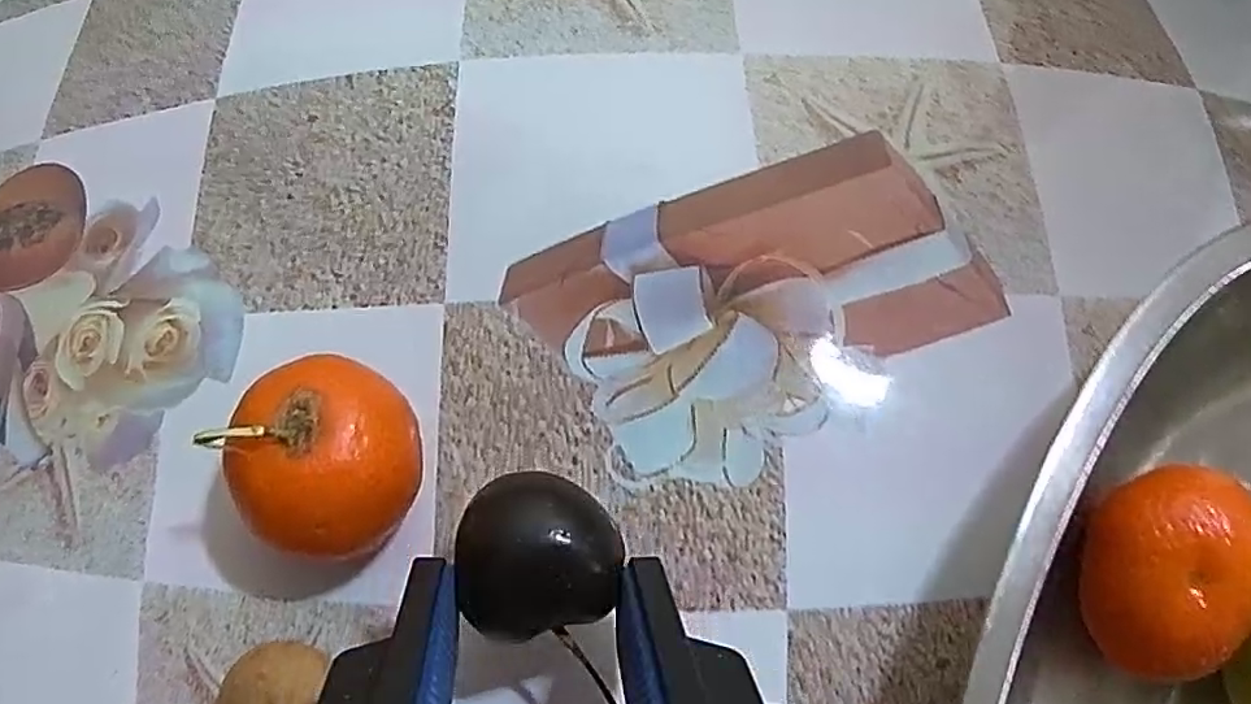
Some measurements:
Q1. After a horizontal flip of the image, would the tangerine at (1177, 560) sit on the left side of the dark cherry at (534, 548)?
A1. yes

Q2. If the dark cherry at (534, 548) is towed to the left on screen, is it being pulled toward the tangerine at (1177, 560)?
A2. no

